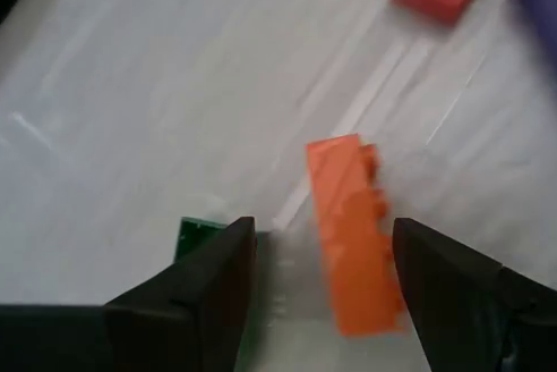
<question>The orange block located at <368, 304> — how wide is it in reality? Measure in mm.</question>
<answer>Looks like 19 mm.</answer>
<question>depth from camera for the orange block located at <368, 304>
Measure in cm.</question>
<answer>Maybe 11.4 cm.</answer>
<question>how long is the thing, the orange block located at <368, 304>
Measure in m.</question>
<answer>0.063 m, roughly.</answer>
